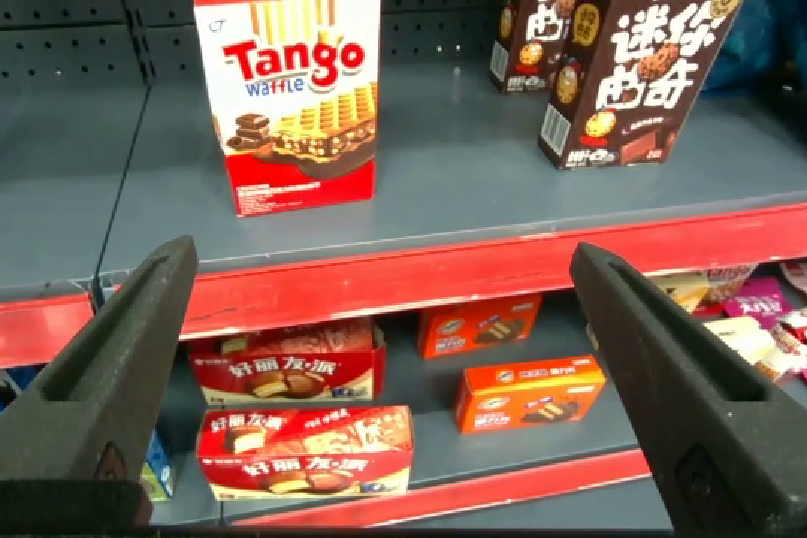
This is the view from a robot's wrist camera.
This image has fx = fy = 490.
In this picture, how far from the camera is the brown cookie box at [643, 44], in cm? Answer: 30.7 cm.
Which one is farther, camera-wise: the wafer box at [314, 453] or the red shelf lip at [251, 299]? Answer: The wafer box.
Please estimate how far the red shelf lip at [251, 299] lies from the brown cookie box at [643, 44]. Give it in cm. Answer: 29.5 cm.
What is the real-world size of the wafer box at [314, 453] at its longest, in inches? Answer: 8.7 in.
